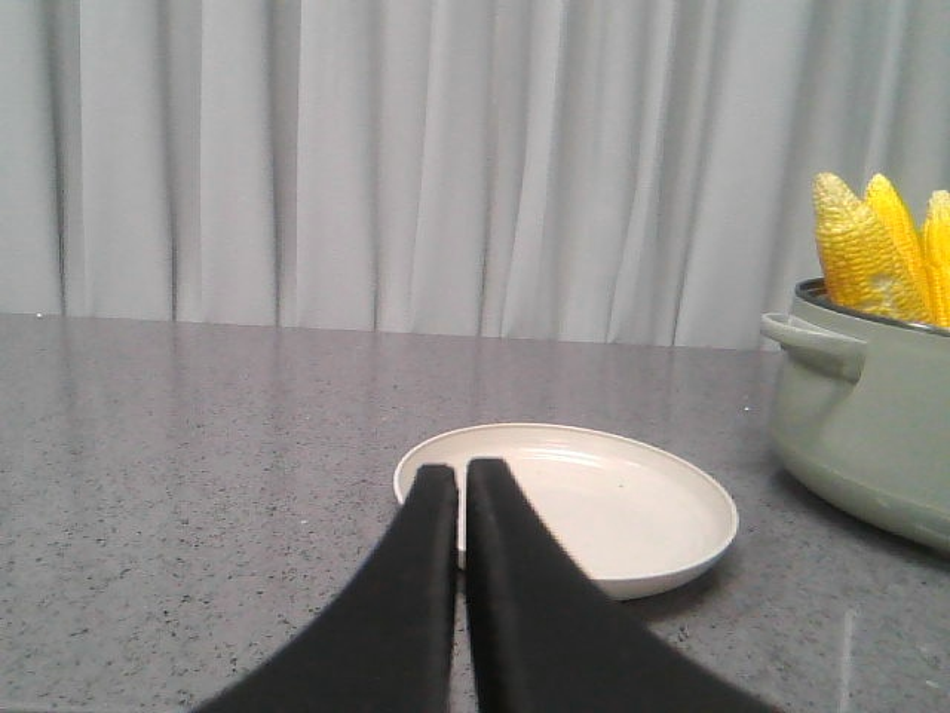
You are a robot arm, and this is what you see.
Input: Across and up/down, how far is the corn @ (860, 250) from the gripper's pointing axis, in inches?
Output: Right: 9.7 in, down: 2.0 in.
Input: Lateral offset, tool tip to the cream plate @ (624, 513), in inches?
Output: Right: 4.0 in.
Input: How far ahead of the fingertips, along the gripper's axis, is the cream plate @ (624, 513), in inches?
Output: 10.5 in.
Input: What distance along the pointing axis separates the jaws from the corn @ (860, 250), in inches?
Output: 12.8 in.
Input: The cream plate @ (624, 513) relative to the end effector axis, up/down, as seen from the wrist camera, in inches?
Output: Down: 7.7 in.
